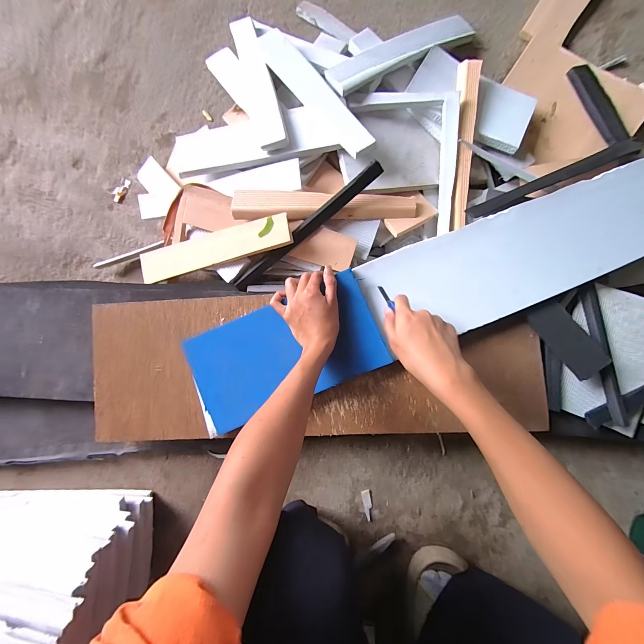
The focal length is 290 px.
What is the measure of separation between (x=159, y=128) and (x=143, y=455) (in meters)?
0.612

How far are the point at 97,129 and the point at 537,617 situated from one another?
1.079 metres

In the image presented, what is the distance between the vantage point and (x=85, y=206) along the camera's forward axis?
556mm

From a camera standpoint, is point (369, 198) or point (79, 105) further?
point (79, 105)

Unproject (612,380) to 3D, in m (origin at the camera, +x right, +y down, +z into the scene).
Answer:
(0.404, 0.081, 0.405)

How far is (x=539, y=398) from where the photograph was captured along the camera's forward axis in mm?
424

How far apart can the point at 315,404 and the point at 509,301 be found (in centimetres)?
32.3

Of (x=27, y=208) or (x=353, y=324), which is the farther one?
(x=27, y=208)

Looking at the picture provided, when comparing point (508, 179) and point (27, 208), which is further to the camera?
point (27, 208)

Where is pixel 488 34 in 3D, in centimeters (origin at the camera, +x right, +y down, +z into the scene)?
(30.7, -52.9, 53.6)

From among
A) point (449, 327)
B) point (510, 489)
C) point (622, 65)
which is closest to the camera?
point (510, 489)

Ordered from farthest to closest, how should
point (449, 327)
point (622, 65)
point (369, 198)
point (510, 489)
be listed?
point (622, 65) → point (369, 198) → point (449, 327) → point (510, 489)

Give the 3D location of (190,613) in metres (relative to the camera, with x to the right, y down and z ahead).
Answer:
(-0.071, 0.157, 0.156)

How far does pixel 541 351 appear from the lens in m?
0.433

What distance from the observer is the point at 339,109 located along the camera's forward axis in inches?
17.94

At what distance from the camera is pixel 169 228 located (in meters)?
0.491

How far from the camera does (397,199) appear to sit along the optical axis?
454 millimetres

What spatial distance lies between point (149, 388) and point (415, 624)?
0.547m

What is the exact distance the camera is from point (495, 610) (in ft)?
1.404

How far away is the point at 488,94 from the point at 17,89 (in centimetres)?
88.8

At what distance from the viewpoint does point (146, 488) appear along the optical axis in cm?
53.6

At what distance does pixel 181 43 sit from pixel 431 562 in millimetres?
1019

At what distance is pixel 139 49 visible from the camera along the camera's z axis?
1.838ft
